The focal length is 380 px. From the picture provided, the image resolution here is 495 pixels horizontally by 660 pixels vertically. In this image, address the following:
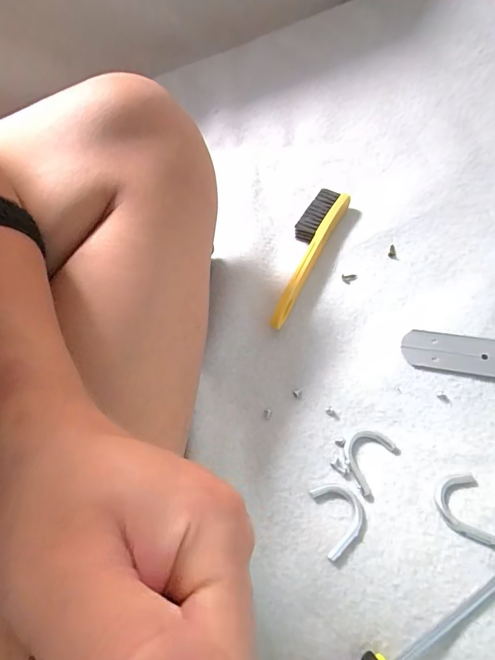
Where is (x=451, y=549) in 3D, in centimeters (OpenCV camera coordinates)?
(13.1, 14.1, 24.4)

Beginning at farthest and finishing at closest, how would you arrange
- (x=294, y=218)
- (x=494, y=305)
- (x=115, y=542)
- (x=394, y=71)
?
(x=394, y=71)
(x=294, y=218)
(x=494, y=305)
(x=115, y=542)

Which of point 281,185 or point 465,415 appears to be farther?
point 281,185

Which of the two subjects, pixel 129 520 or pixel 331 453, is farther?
pixel 331 453

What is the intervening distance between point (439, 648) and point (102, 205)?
329mm

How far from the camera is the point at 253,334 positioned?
1.094 feet

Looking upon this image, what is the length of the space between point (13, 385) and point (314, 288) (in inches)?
10.77

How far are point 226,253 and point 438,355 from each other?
0.210m

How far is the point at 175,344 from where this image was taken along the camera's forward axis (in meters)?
0.245

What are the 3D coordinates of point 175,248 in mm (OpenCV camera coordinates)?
(-47, -54, 250)

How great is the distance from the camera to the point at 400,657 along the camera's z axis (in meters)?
0.220

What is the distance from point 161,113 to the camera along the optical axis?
0.825 feet

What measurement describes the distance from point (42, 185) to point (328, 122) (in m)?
0.377

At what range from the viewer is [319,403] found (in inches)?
11.76

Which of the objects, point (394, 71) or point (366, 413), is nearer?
point (366, 413)

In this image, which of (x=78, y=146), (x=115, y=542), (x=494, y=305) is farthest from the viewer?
(x=494, y=305)

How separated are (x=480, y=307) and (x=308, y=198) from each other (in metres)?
0.201

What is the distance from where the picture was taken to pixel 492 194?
415mm

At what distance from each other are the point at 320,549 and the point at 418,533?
0.214 ft

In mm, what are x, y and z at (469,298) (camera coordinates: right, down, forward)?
(199, -28, 341)

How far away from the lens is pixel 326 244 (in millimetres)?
374

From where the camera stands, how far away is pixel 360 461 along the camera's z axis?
0.278m

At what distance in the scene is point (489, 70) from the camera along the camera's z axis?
0.522m
